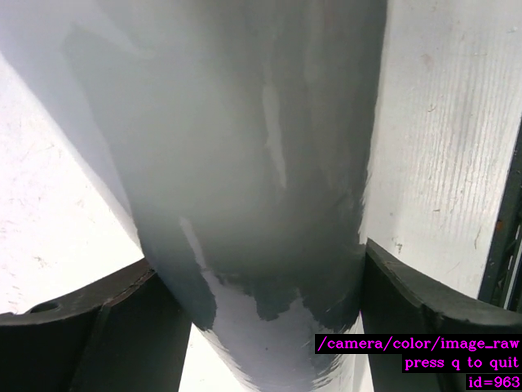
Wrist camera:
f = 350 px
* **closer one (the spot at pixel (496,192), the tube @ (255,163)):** The tube @ (255,163).
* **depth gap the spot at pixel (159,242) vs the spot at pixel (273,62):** 2.9cm.
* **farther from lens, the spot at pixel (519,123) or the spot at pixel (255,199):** The spot at pixel (519,123).
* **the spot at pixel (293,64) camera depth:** 6.2cm.
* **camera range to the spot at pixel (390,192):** 26.5cm.
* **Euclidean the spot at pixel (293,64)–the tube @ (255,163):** 2.0cm.
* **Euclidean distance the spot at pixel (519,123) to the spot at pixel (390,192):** 9.8cm.
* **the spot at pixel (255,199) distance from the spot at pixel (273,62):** 2.8cm.
